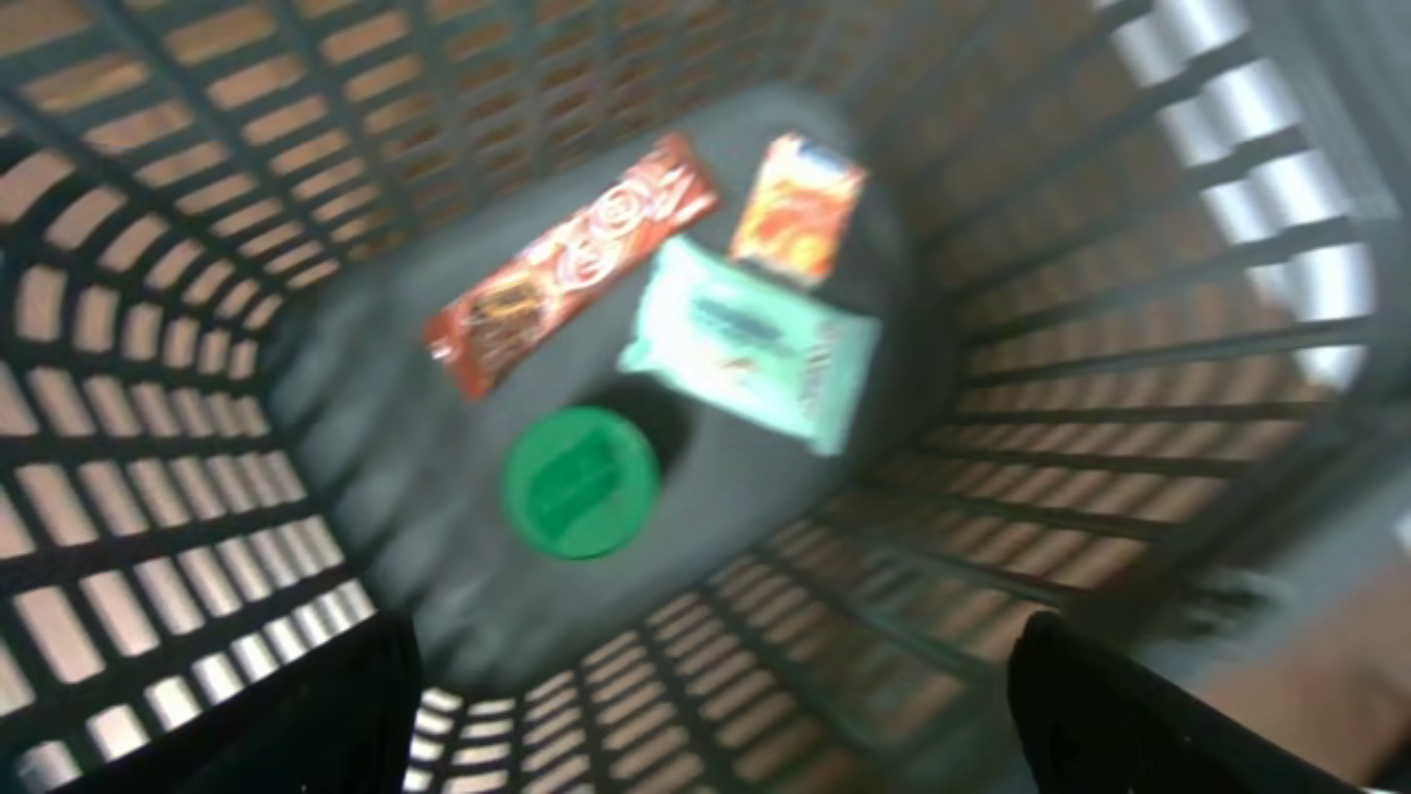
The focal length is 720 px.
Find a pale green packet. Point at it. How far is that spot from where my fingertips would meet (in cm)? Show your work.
Where the fingertips would meet: pixel (703, 652), depth ≈ 9.5 cm
Pale green packet: pixel (741, 342), depth ≈ 39.5 cm
Ahead = object depth − fingertip depth = 39.5 − 9.5 = 30.0 cm
Right of the fingertips ≈ 1.8 cm
Down from the fingertips ≈ -6.4 cm
Total distance = √(ahead² + right² + down²) = √(30.0² + 1.8² + (-6.4)²) = 30.7 cm
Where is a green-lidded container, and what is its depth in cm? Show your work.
Pixel: (585, 470)
Opposite edges: (503, 484), (658, 484)
Size in the image = 658 − 503 = 155 px
Physical size ≈ 6.5 cm
Depth = focal length × physical size / size in the image = 720 × 6.5 / 155 = 30.2 cm
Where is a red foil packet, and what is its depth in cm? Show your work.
Pixel: (501, 318)
Opposite edges: (446, 365), (698, 161)
Size in the image = √((698 − 446)² + (365 − 161)²) = 324 px
Physical size ≈ 17.9 cm
Depth = focal length × physical size / size in the image = 720 × 17.9 / 324 = 39.8 cm
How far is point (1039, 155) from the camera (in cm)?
33.0
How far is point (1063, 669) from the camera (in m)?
0.08
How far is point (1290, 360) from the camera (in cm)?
25.5
